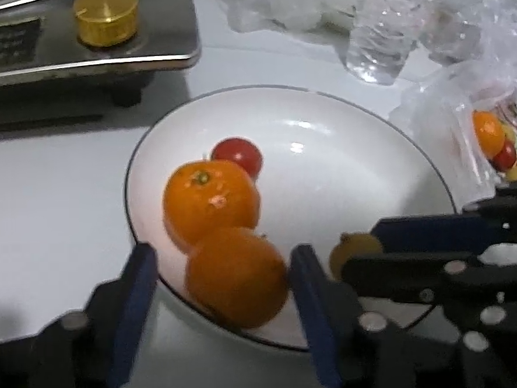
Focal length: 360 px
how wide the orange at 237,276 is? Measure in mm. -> Probably around 37 millimetres.
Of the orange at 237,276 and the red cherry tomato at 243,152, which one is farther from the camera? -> The red cherry tomato is more distant.
